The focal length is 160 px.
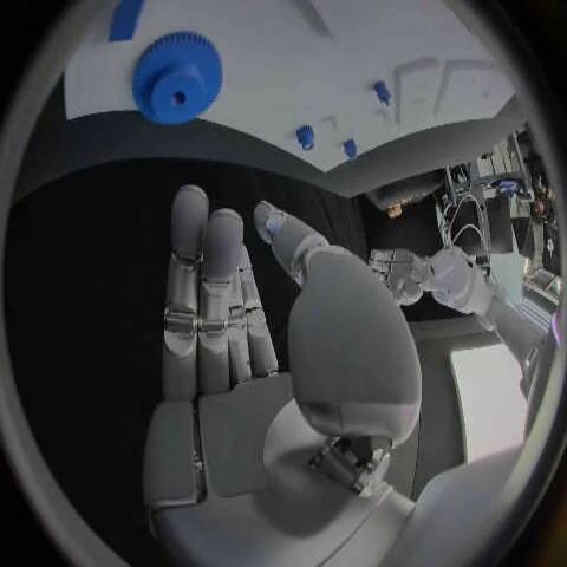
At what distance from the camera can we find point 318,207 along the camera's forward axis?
1.219 meters

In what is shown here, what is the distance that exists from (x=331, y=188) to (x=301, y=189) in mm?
680

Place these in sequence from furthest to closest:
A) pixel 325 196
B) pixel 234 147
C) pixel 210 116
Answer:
pixel 325 196
pixel 234 147
pixel 210 116

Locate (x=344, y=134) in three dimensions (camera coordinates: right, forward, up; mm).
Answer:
(96, 182, 174)

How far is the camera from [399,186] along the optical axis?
3.113 feet

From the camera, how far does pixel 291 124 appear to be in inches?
5.88

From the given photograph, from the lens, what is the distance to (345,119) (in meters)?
0.151

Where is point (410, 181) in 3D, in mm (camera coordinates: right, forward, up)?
(1003, 870, 622)

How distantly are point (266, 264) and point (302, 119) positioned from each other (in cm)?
61.6

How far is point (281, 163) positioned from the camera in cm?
24.5

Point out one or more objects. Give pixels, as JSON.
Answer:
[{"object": "blue gear", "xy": [178, 77]}]

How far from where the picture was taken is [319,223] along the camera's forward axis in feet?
3.945

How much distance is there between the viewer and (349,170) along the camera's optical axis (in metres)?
0.338

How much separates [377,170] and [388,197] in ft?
3.181

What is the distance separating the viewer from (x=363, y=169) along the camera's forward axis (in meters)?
0.342

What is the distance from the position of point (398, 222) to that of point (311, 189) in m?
1.880

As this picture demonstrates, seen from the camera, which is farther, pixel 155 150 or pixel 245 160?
pixel 245 160

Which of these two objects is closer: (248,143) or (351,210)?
(248,143)
